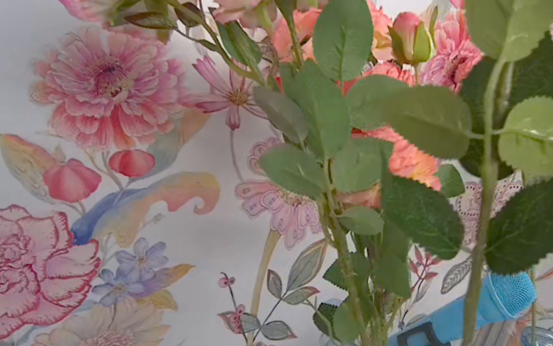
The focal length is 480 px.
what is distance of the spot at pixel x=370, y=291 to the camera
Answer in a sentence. Along the camera's viewing axis, the spot at pixel x=370, y=291 is 31.7 cm out.
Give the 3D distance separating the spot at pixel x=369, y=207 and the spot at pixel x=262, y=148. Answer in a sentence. The vector from the spot at pixel x=369, y=207 to the spot at pixel x=262, y=148 has a length of 26.5 cm.
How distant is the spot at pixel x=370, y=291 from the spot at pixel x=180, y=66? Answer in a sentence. The spot at pixel x=370, y=291 lies at a distance from the spot at pixel x=180, y=66 of about 28.0 cm.
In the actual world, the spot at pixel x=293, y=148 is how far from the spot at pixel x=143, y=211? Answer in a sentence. The straight-line distance between the spot at pixel x=293, y=148 and the spot at pixel x=143, y=211 is 27.5 cm.
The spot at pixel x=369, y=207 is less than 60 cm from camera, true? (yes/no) Yes.
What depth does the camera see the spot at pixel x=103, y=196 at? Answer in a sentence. The range from the camera to the spot at pixel x=103, y=196 is 49.4 cm.
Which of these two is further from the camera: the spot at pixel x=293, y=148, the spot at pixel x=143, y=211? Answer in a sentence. Comparing the spot at pixel x=293, y=148 with the spot at pixel x=143, y=211, the object at greater depth is the spot at pixel x=143, y=211.
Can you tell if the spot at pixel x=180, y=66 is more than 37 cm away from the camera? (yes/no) Yes.
